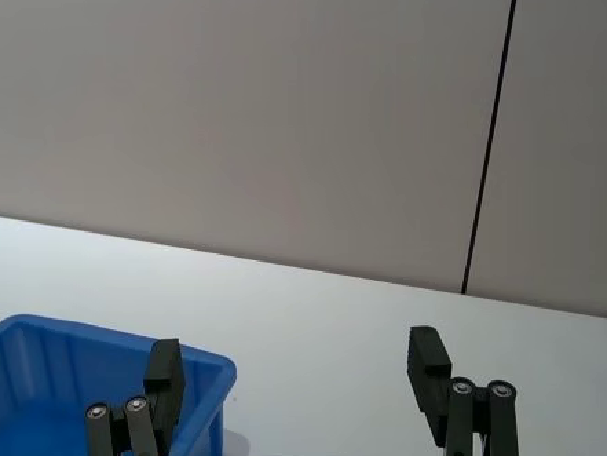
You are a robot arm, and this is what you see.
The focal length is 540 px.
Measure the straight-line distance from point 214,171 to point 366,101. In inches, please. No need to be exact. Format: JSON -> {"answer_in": 7}
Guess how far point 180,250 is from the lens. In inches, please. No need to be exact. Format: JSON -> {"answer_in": 25}
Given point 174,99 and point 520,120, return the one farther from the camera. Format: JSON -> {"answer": "point 174,99"}
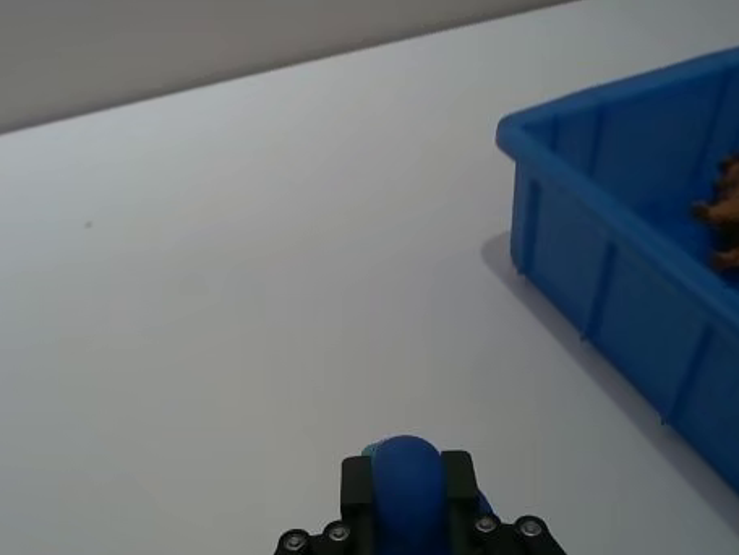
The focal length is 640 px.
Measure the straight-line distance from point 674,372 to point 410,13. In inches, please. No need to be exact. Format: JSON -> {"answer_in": 15}
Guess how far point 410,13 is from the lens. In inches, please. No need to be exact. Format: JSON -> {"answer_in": 20}
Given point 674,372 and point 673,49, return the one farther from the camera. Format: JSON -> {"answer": "point 673,49"}
